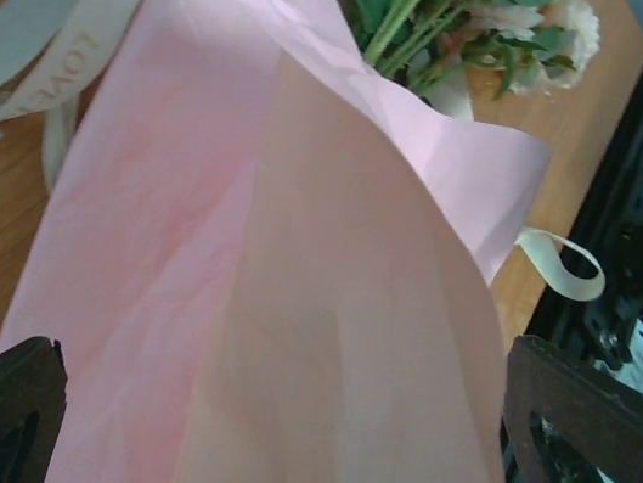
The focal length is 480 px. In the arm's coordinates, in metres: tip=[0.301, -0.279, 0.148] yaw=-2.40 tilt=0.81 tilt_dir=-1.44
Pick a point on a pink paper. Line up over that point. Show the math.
Pink paper: at (127, 281)
Where the gripper would land: (125, 325)
Gap right in the image ≈ -0.002 m
Gap up in the image ≈ 0.019 m
Image right, in the arm's axes = (cos(yaw), sin(yaw)) = (cos(-2.40), sin(-2.40)) = (-0.737, -0.675)
Image up, in the arm's axes = (-sin(yaw), cos(yaw)) = (0.675, -0.737)
Move = gap right × image right + gap up × image up = -0.002 × (-0.737, -0.675) + 0.019 × (0.675, -0.737) = (0.014, -0.013) m
New position = tip + move = (0.301, -0.279) + (0.014, -0.013) = (0.315, -0.292) m
Length of the move = √(0.014² + (-0.013)²) = 0.019 m
Lined up before the move (within 0.02 m)? 0.019 < 0.02, so yes
